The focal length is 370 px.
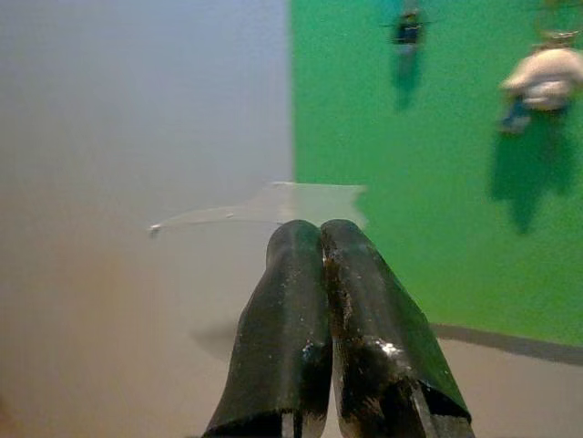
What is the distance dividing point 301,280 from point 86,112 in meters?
0.415

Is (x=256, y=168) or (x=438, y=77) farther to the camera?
(x=256, y=168)

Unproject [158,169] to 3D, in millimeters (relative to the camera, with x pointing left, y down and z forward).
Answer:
(140, -48, 389)

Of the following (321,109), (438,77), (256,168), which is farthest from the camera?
(256,168)

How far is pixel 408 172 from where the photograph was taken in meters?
0.300

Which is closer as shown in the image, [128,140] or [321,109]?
[321,109]

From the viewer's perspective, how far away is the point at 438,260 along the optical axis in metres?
0.319

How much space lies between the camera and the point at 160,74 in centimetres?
34.6

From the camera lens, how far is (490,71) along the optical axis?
25.3 cm

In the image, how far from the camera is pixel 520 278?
11.87 inches

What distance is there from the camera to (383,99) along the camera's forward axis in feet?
0.936

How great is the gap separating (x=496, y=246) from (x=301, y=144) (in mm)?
181

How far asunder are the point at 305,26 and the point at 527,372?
35.8 cm

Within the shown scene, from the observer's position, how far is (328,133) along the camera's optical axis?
31.0cm

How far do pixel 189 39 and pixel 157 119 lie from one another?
0.280ft

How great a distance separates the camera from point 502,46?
0.246m

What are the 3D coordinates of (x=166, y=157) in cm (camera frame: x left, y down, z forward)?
(12.9, -5.9, 38.0)

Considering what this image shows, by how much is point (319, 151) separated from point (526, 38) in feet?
0.534

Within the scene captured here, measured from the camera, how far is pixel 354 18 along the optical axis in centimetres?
27.1

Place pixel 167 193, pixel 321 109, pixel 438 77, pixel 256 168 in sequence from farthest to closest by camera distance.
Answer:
pixel 167 193 > pixel 256 168 > pixel 321 109 > pixel 438 77

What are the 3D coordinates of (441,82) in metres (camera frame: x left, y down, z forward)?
(-0.109, -0.096, 0.267)

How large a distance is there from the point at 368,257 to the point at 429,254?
268 mm
